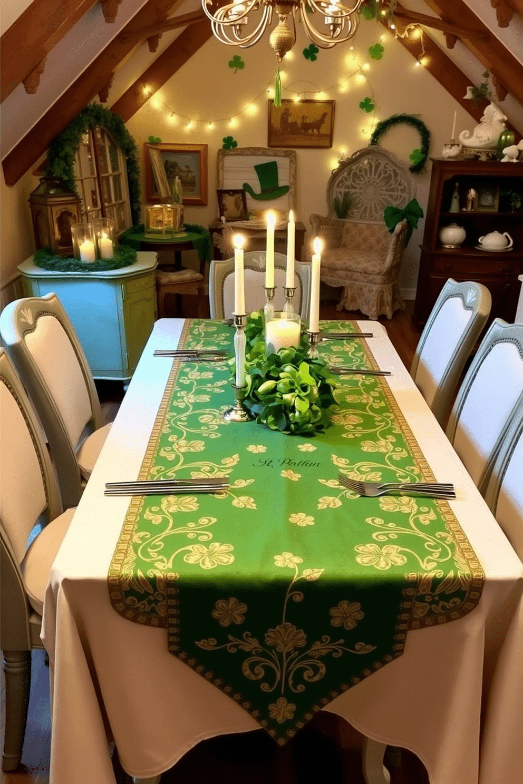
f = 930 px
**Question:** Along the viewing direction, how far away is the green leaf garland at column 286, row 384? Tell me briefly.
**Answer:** About 206 cm.

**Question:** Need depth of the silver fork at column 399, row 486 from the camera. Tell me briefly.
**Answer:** 186 cm, roughly.

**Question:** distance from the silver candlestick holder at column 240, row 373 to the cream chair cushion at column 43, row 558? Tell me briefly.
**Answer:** Estimated: 59 cm.

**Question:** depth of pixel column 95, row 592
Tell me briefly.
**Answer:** It's roughly 166 cm from the lens.

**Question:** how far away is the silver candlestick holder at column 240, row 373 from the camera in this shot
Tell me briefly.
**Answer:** 209 cm from the camera.

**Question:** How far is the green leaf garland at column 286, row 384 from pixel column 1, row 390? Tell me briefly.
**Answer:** I'd say 62 cm.

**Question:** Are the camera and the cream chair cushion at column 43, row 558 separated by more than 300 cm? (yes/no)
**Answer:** no

